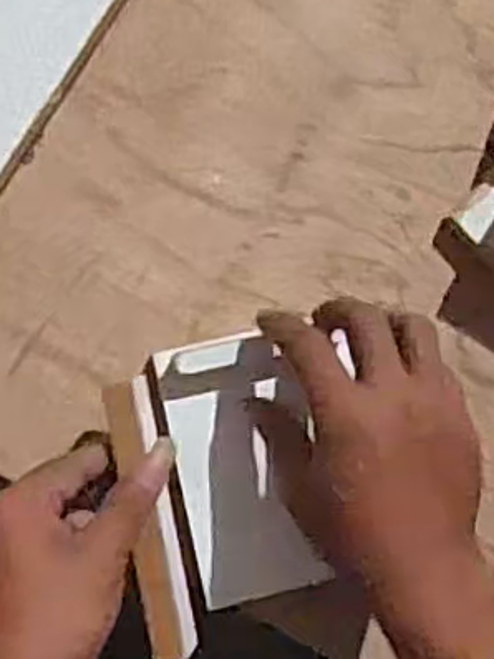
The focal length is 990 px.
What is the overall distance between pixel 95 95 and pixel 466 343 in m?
0.258

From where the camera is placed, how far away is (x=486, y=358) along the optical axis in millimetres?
585

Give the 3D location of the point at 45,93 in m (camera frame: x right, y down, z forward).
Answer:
(-0.106, -0.125, 0.518)

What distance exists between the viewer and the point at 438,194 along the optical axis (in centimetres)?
57.8

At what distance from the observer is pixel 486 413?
59.2 cm

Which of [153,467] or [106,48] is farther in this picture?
[106,48]

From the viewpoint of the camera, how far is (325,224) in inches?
22.50

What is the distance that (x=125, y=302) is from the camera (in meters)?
0.557

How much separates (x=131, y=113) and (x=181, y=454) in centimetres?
19.2

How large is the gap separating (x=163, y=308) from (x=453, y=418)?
0.174m

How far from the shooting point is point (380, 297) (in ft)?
1.884

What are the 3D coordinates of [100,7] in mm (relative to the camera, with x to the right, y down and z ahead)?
(-79, -173, 523)

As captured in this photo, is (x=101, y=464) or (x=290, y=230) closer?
(x=101, y=464)

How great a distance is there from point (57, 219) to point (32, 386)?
0.306 feet

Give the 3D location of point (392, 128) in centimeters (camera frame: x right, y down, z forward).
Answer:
(8.5, -11.8, 57.3)

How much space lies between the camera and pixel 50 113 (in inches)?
21.57

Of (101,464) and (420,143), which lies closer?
(101,464)

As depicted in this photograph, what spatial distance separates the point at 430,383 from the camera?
473 mm

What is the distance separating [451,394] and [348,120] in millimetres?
177

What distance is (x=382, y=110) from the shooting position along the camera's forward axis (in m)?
0.572

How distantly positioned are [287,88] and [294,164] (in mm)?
44
